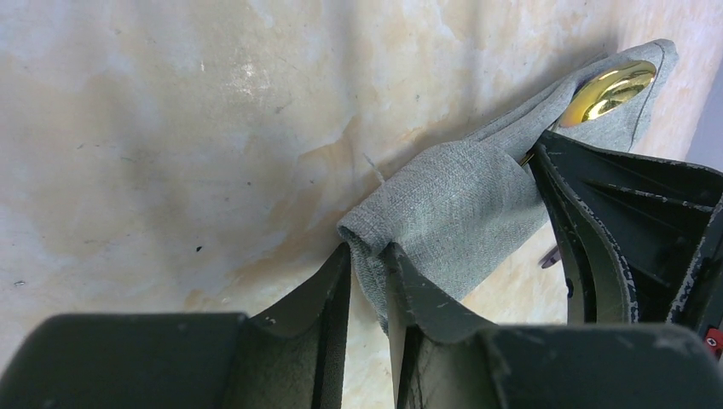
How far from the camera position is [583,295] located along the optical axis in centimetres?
15.3

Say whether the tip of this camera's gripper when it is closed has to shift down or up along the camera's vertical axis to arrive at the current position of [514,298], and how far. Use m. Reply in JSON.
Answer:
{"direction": "down", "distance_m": 0.056}

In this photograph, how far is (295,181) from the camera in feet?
0.413

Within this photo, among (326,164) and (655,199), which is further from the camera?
(655,199)

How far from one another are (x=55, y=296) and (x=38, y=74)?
5.3 cm

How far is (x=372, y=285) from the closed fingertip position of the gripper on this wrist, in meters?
0.018

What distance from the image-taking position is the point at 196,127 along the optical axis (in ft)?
0.328

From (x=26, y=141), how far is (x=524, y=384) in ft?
0.339

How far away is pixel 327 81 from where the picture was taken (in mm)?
121

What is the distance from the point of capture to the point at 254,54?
104 millimetres

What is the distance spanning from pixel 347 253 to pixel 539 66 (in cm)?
15.7

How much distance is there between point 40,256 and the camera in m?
0.087

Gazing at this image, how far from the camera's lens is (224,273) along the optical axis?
12.0cm

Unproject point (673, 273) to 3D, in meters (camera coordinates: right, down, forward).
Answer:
(0.112, 0.025, 0.134)

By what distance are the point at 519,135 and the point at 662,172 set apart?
6.4cm

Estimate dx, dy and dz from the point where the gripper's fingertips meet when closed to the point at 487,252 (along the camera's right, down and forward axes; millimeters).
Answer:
(61, 5, 40)

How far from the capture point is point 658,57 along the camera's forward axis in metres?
0.229

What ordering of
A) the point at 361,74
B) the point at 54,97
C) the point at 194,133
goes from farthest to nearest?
the point at 361,74, the point at 194,133, the point at 54,97

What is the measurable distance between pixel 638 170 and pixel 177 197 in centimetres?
19.3

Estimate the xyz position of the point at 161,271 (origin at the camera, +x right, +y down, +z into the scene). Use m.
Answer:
(-0.060, 0.019, 0.106)

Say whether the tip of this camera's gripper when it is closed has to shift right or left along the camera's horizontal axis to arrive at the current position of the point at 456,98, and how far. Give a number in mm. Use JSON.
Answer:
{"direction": "right", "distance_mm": 40}

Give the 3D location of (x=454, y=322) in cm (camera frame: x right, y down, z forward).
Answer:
(1.7, 2.3, 7.3)

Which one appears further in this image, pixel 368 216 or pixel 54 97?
pixel 368 216

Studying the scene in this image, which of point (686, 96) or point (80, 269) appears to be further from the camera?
point (686, 96)

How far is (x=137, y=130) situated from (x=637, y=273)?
0.168 metres

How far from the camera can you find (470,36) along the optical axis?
0.522 feet

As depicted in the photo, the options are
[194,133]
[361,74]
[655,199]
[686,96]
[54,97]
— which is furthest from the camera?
[686,96]
